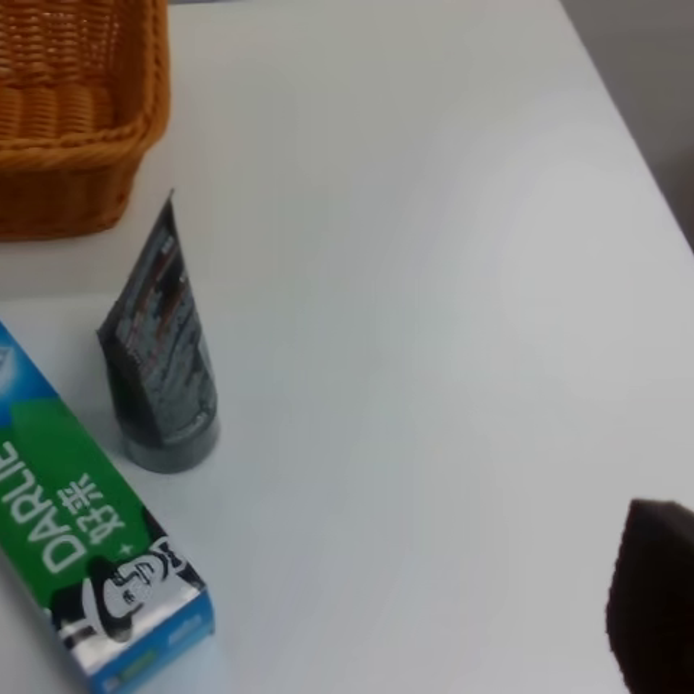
end effector tip to the tube distance (m) ... 0.235
left/right shift for the box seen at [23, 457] (m; positive means right) ... -0.098
forward reach from the gripper tips to the box (m) ... 0.232
